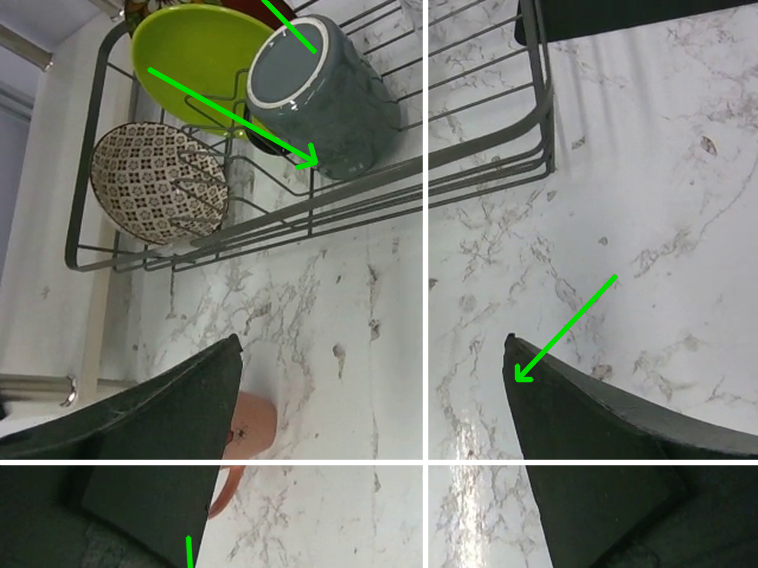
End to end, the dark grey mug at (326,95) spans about 115 millimetres.
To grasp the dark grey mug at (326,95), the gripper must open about 81 millimetres.
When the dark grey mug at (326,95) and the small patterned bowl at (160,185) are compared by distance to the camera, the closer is the dark grey mug.
